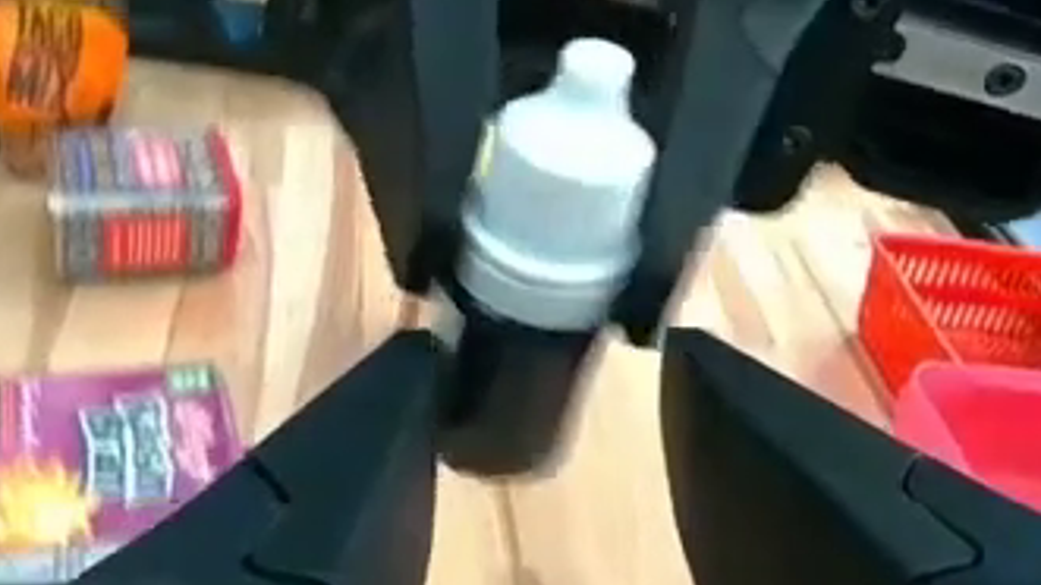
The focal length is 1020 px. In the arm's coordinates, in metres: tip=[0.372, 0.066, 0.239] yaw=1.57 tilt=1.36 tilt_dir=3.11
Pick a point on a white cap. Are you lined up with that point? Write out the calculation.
White cap: at (555, 202)
Where the gripper would land if lowered vertically: (570, 383)
Error right in the image ≈ -0.008 m
Error up in the image ≈ -0.008 m, ignoring height (the point only appears above the landing spot because of the viewpoint)
Image right, in the arm's axes = (cos(yaw), sin(yaw)) = (cos(1.57), sin(1.57)) = (0.001, 1.000)
Image up, in the arm's axes = (-sin(yaw), cos(yaw)) = (-1.000, 0.001)
Move = error right × image right + error up × image up = -0.008 × (0.001, 1.000) + (-0.008) × (-1.000, 0.001) = (0.008, -0.008) m
New position = tip + move = (0.372, 0.066) + (0.008, -0.008) = (0.380, 0.058) m
Distance to move = √(0.008² + (-0.008)²) = 0.011 m
Lined up (within 0.02 m)? 0.011 < 0.02, so yes
